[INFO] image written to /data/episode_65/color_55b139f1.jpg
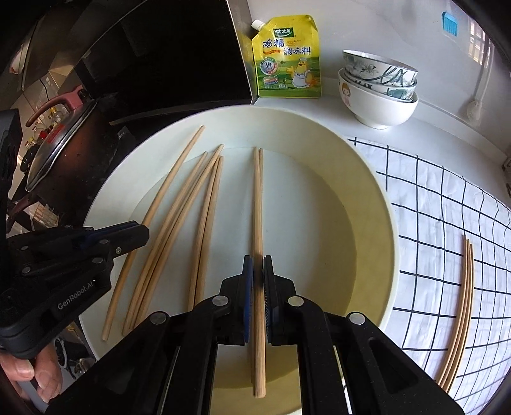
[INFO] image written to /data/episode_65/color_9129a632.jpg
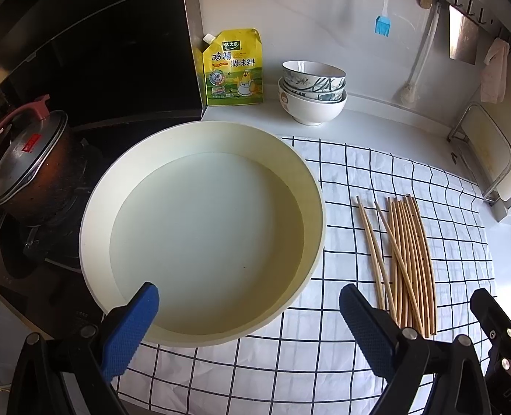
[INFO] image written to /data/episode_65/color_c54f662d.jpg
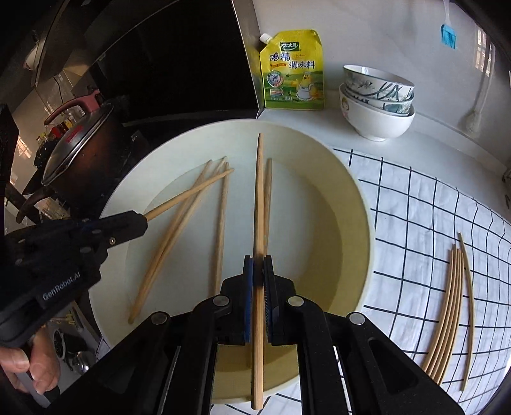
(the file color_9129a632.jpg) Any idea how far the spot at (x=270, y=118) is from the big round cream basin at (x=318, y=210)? around 28.2 centimeters
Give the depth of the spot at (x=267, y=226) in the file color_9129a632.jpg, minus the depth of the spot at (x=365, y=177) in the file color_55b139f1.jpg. 14.8 centimeters
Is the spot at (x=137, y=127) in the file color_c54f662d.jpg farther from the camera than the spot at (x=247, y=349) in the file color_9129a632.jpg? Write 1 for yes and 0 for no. 1
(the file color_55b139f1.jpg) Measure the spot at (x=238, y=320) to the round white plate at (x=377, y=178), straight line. around 12.6 centimeters
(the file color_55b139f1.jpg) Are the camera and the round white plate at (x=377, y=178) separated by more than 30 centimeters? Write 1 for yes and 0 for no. 0
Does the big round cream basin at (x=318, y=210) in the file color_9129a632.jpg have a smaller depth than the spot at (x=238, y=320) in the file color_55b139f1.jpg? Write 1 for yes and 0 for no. 0
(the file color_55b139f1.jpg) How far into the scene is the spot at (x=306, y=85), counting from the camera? around 29.7 centimeters
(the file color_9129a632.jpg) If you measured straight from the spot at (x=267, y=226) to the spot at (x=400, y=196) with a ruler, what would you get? around 25.1 centimeters
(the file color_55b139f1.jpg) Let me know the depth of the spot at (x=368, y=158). around 21.5 centimeters
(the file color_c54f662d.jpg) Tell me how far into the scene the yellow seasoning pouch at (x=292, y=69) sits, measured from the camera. around 29.9 centimeters
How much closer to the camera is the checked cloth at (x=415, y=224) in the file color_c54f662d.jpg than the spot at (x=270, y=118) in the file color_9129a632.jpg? 25.0 centimeters
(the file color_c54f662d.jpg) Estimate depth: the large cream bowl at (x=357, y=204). around 14.5 centimeters
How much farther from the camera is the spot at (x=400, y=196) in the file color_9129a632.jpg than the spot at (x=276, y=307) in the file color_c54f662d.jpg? 26.0 centimeters
